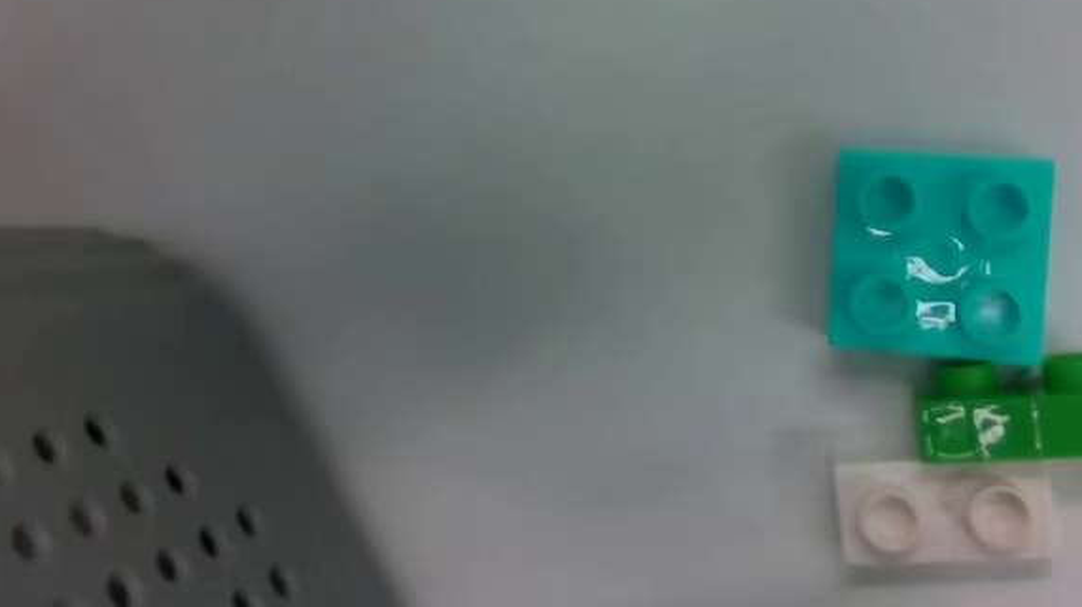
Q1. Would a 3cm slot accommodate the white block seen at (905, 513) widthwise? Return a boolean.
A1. True

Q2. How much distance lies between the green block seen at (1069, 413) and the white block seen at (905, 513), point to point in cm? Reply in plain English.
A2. Estimated: 2.8cm.

